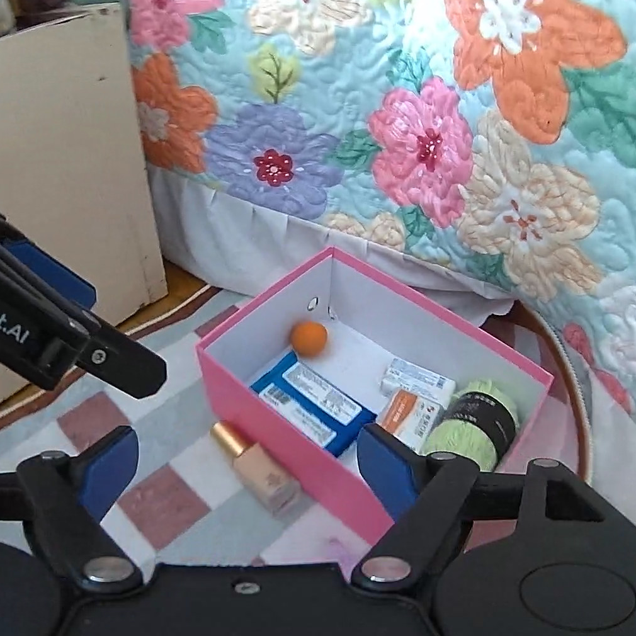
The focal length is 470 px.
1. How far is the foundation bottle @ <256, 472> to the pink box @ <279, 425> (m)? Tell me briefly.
My estimate is 0.069 m.
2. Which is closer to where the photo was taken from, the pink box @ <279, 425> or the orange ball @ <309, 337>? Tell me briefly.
The pink box is nearer.
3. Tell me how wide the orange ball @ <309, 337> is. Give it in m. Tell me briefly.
About 0.045 m, judging by the image.
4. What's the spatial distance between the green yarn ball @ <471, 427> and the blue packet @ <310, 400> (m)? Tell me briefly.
approx 0.169 m
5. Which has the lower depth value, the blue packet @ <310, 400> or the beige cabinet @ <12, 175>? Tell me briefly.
The nearer one is the beige cabinet.
